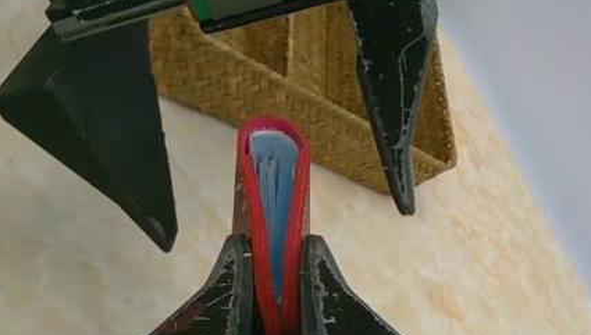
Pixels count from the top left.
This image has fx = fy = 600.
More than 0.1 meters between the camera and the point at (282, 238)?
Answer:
yes
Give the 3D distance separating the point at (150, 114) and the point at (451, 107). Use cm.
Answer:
48.3
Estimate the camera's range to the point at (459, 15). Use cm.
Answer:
72.4
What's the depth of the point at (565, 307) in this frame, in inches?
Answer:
24.8
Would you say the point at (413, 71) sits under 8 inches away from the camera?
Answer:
yes
